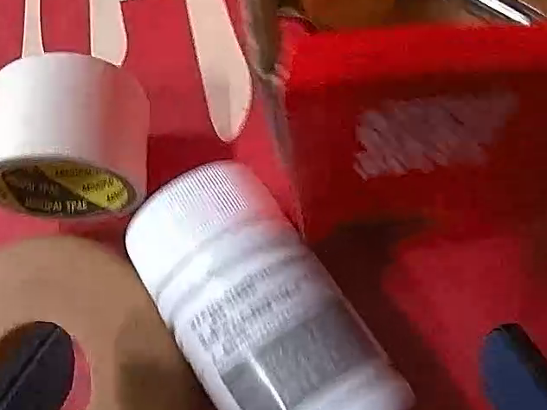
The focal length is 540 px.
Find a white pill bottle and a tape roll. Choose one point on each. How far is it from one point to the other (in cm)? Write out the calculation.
White pill bottle: at (267, 330), depth ≈ 10.3 cm
Tape roll: at (65, 128), depth ≈ 12.0 cm
Offset in the image plane ≈ 6.4 cm
Depth offset = 12.0 - 10.3 = 1.7 cm
Total distance = √(offset in the image plane² + depth offset²) = √(6.4² + 1.7²) = 6.6 cm
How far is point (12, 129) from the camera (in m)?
0.119
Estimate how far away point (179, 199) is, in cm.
11.7
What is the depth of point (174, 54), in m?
0.180
